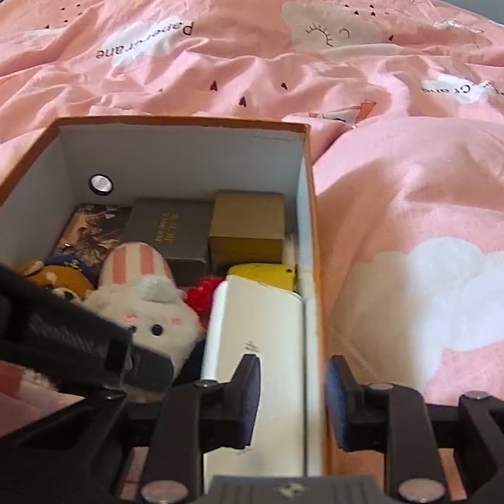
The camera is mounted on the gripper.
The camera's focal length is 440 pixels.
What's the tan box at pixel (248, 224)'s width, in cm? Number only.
5.9

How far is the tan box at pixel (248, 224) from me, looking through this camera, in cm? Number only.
34.7

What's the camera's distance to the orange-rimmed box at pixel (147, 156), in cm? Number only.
35.0

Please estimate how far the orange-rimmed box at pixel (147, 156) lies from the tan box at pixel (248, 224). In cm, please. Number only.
10.6

